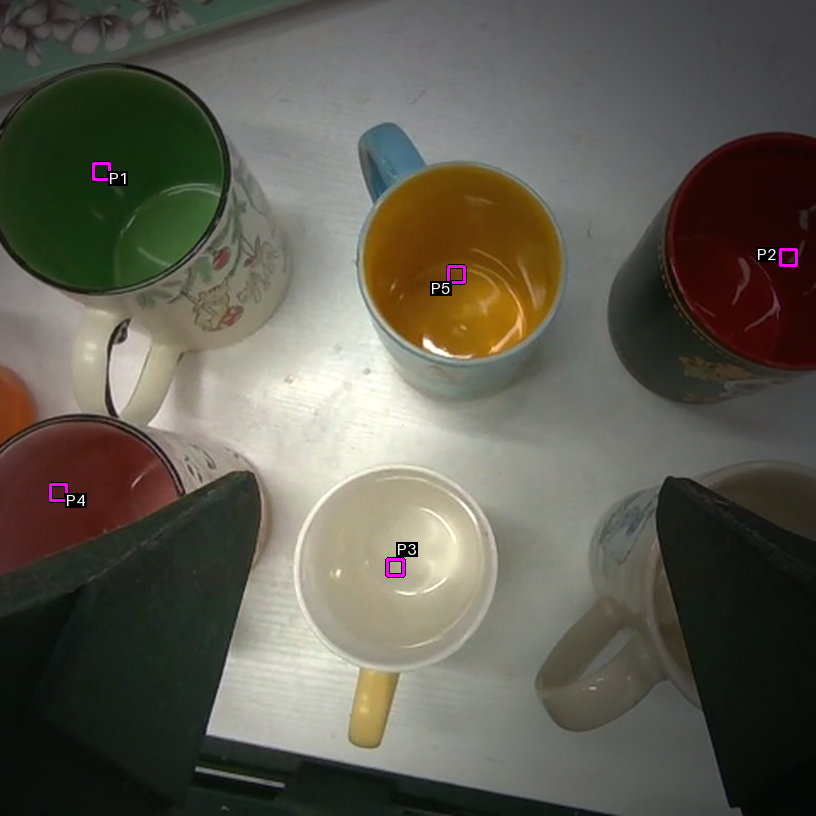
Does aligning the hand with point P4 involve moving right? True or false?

False

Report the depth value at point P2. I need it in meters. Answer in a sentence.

The image puts point P2 at a depth of 0.347 m.

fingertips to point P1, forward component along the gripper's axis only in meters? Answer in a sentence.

Along the gripper's pointing direction, point P1 lies ahead of the fingertips by 0.213 m.

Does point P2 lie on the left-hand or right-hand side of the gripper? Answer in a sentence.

Relative to my fingers, point P2 is on my right.

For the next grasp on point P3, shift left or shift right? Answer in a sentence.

Compared with the jaws, point P3 is off to the left.

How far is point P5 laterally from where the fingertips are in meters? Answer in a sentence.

The side offset from the fingertips to point P5 works out to 0.005 m left.

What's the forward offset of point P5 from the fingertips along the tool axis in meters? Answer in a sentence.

Along where the gripper points, the separation between its tips and point P5 is 0.212 m.

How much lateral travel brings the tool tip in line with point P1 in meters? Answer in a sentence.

The side-to-side move that centers the gripper on point P1 is 0.177 m left.

